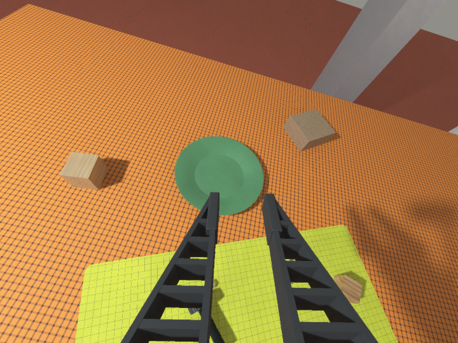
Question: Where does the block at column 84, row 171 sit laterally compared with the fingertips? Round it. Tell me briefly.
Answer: Something like 28cm to the left.

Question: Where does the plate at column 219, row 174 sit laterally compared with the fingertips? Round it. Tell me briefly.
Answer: Something like 3cm to the left.

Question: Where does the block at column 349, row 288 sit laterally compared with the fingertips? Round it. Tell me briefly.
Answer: Something like 22cm to the right.

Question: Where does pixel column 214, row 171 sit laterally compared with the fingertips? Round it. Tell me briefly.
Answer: Something like 5cm to the left.

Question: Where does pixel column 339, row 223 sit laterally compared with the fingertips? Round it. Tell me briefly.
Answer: Something like 25cm to the right.

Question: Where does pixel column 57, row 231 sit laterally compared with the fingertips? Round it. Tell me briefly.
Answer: Something like 32cm to the left.

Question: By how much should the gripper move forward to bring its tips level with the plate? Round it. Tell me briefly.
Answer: 27cm ahead.

